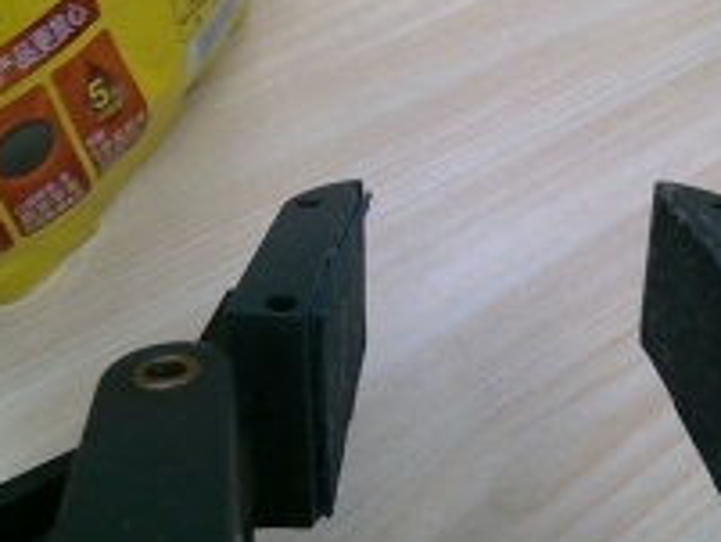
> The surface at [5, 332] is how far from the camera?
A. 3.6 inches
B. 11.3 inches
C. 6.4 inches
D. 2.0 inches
C.
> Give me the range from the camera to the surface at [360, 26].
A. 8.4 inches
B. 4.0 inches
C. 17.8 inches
A.
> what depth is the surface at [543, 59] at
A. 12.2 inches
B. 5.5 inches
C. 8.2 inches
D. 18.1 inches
C.
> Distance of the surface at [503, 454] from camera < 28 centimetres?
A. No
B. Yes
B.
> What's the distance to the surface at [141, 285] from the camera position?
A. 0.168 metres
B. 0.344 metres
A.
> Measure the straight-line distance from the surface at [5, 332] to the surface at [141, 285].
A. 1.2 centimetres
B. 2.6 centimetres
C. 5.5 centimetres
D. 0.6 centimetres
B.
